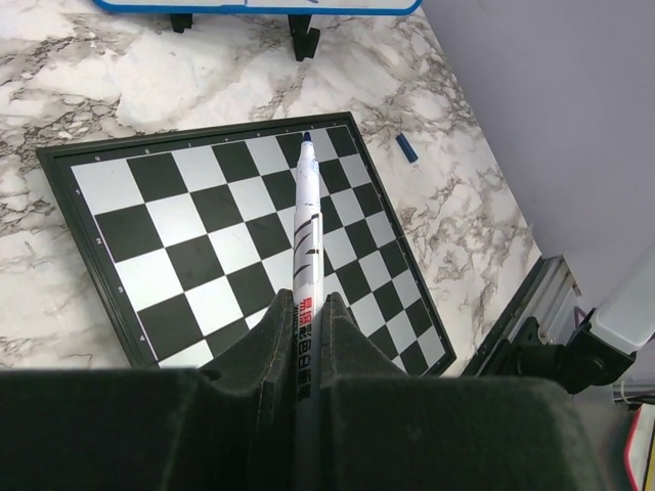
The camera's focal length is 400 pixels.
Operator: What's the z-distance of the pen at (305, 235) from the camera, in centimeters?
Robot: 13.2 centimeters.
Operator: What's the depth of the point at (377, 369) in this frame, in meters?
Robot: 0.076 meters.
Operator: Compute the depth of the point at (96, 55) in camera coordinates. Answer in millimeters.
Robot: 318 millimeters.
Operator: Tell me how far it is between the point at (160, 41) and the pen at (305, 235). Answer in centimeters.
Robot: 32.5 centimeters.
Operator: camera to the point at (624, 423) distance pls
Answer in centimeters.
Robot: 77.1 centimeters.
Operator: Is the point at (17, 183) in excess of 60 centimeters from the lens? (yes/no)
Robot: No.
